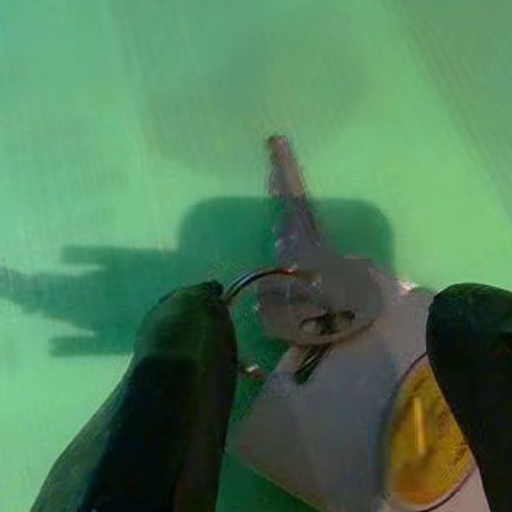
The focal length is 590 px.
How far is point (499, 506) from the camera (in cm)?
8.8
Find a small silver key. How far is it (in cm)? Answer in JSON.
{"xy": [329, 300], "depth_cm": 11.9}
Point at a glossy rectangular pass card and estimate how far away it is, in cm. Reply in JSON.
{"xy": [361, 441], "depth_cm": 10.6}
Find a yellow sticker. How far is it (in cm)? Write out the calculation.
Pixel: (429, 460)
Endpoints: (394, 399), (443, 503)
Apparent span = √((443 − 394)² + (503 − 399)²) = 115 px
Physical span ≈ 2.0 cm
Distance from the camera = focal length × physical span / apparent span = 590 × 2.0 / 115 = 10.3 cm
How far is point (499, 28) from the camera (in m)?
0.16
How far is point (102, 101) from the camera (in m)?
0.13
